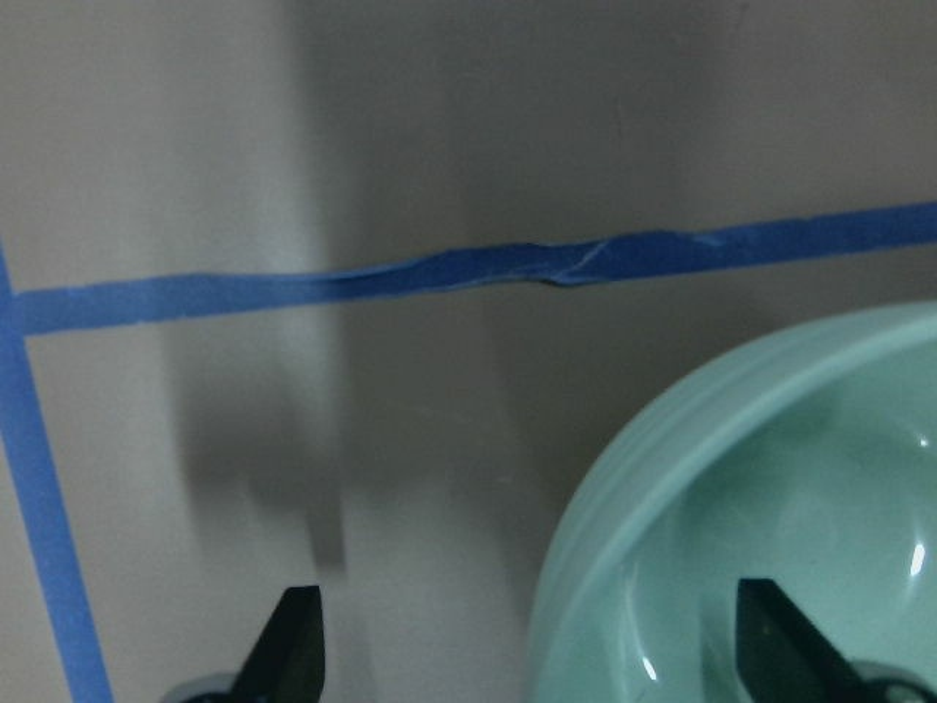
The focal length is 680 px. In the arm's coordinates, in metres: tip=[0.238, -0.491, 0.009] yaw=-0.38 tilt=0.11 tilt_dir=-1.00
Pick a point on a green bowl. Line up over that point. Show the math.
Green bowl: pixel (782, 465)
Going straight down, the gripper lands at: (517, 573)
Offset right in the picture: about 0.062 m
Offset up in the picture: about 0.029 m
Picture right, in the arm's axes = (cos(yaw), sin(yaw)) = (cos(-0.38), sin(-0.38)) = (0.929, -0.371)
Picture up, in the arm's axes = (-sin(yaw), cos(yaw)) = (0.371, 0.929)
Move = offset right * picture right + offset up * picture up = 0.062 * (0.929, -0.371) + 0.029 * (0.371, 0.929) = (0.068, 0.004) m
New position = tip + move = (0.238, -0.491) + (0.068, 0.004) = (0.306, -0.487) m
Length of the move = sqrt(0.068^2 + 0.004^2) = 0.068 m
Lined up before moving (within 0.02 m)? 0.068 >= 0.02, so no
